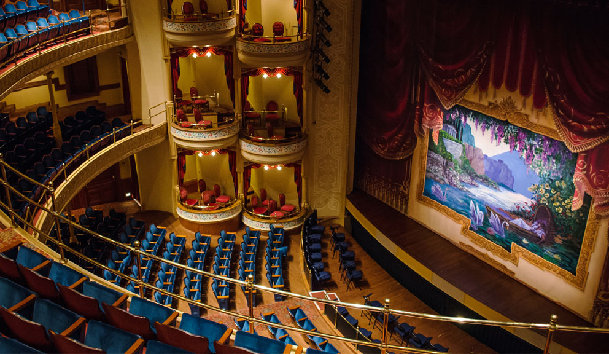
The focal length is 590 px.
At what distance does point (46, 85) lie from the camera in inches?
597

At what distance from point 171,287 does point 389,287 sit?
16.3 ft

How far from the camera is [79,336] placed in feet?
14.6

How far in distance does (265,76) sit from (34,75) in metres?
6.07

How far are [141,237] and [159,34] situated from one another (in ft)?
16.8

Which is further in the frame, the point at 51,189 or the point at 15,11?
the point at 15,11

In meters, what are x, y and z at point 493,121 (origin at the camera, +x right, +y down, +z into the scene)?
(3.79, -1.10, 11.79)

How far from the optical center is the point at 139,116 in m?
15.4

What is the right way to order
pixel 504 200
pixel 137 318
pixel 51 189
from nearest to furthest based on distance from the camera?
1. pixel 137 318
2. pixel 51 189
3. pixel 504 200

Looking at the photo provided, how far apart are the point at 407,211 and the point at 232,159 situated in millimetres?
4859

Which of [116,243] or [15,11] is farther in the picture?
[15,11]

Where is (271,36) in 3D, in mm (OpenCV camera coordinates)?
(-845, -3609, 15094)

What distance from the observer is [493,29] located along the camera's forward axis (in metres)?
11.3

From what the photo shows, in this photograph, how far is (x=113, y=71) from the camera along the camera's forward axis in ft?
53.3

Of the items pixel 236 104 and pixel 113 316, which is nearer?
pixel 113 316

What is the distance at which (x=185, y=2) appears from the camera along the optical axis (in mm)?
14734

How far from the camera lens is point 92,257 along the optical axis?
41.9ft

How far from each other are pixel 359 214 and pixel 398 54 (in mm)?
4143

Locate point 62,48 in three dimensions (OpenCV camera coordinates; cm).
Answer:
(-501, -266, 1212)

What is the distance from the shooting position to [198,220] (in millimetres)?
15344

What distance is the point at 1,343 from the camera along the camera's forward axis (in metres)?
3.84

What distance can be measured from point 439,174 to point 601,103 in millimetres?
4183

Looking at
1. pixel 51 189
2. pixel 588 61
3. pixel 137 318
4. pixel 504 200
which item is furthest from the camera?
pixel 504 200
